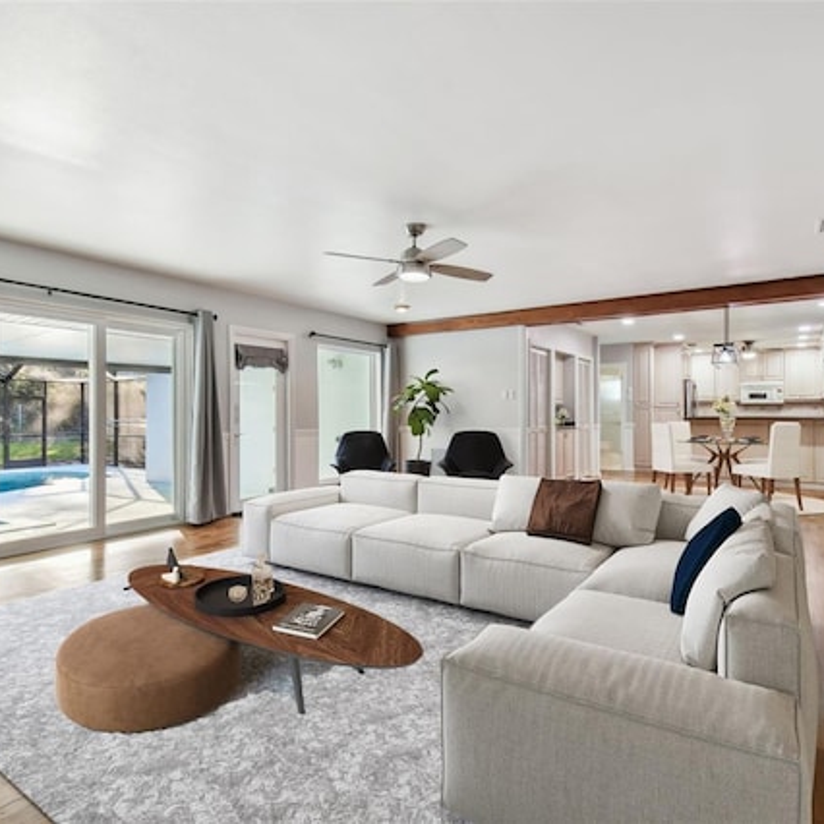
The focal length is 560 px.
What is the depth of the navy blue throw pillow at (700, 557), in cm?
203.5
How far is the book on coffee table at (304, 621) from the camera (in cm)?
209.2
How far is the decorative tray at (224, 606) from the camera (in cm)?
233.9
